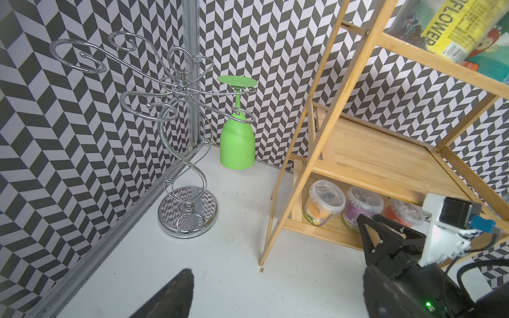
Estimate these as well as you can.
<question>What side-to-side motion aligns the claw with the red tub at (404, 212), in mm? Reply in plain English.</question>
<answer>I need to move sideways to line up with the red tub at (404, 212), and the move is 270 mm right.</answer>
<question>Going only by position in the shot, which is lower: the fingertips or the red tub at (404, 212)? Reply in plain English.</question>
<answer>In the shot, the fingertips appear lower than the red tub at (404, 212).</answer>
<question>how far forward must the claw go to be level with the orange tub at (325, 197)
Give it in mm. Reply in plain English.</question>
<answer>The forward offset of the orange tub at (325, 197) from the gripper's fingertips along the approach axis is 216 mm.</answer>
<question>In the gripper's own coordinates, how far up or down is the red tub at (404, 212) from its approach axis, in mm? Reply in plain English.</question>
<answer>The up/down move of the end effector in its own frame that lines it up with the red tub at (404, 212) is 144 mm down.</answer>
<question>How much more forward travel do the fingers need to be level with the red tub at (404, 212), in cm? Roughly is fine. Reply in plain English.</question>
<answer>The forward offset of the red tub at (404, 212) from the gripper's fingertips along the approach axis is 22 cm.</answer>
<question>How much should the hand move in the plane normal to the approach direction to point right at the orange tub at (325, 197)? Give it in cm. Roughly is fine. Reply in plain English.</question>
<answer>The sideways and vertical offset from the gripper's axis to the orange tub at (325, 197) is 11 cm right and 11 cm down.</answer>
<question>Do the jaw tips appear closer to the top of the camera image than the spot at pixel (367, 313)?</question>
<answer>Yes.</answer>
